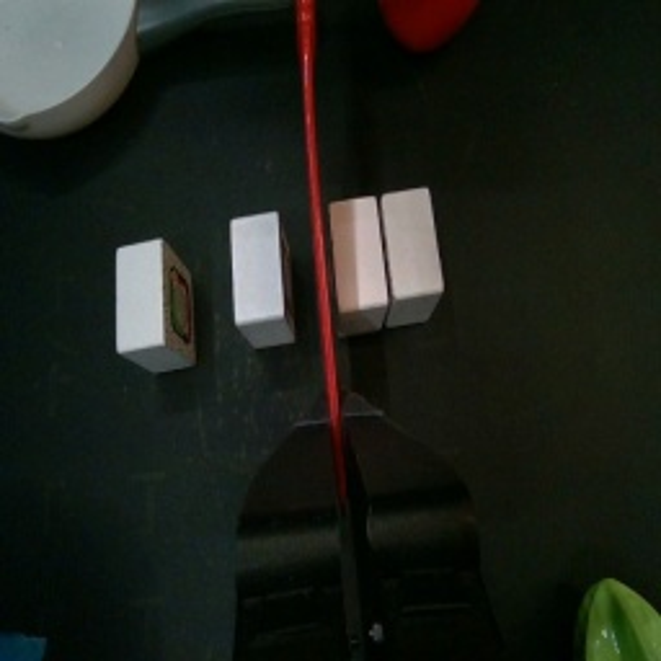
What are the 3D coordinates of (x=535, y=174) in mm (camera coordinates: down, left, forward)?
(-64, -110, 217)

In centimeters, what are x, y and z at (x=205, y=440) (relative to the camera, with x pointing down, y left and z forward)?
(4.0, 6.2, 19.9)

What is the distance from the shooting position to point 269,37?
0.808 ft

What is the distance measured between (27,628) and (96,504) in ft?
0.161

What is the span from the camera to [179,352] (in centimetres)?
18.8

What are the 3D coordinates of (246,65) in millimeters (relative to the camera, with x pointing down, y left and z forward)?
(-121, 52, 243)

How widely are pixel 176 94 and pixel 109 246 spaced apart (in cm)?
8.0

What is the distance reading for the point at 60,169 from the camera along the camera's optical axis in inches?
9.27

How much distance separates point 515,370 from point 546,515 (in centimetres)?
5.1

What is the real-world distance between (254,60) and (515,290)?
0.593 feet

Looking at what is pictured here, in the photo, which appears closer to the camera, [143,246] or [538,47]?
[143,246]

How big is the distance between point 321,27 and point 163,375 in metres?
0.178

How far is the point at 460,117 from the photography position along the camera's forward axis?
226 millimetres

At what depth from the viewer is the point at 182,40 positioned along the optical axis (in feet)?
0.823

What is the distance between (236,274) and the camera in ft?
0.575

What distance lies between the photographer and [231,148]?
0.760 ft

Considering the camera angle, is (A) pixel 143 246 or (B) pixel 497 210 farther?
(B) pixel 497 210

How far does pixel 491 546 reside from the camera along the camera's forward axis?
0.183m

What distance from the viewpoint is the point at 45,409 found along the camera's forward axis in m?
0.206

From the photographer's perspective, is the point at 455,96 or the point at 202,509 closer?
the point at 202,509

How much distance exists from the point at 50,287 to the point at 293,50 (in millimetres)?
172
